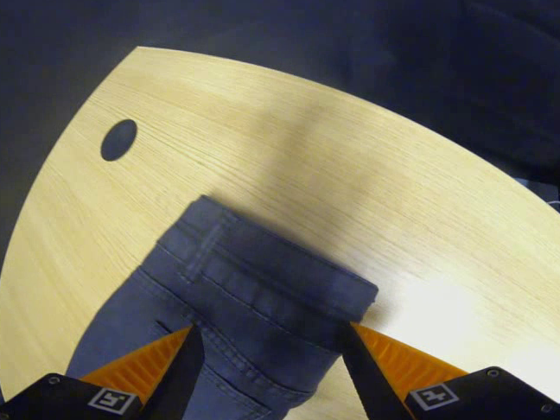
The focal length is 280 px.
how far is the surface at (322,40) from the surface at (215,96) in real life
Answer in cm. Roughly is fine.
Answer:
36 cm
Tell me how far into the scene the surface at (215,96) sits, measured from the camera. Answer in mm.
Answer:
260 mm
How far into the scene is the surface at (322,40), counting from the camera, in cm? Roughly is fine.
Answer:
46 cm
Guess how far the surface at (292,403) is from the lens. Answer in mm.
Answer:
152 mm
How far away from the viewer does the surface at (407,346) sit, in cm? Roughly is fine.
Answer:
11 cm
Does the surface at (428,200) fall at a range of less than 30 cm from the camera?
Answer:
yes
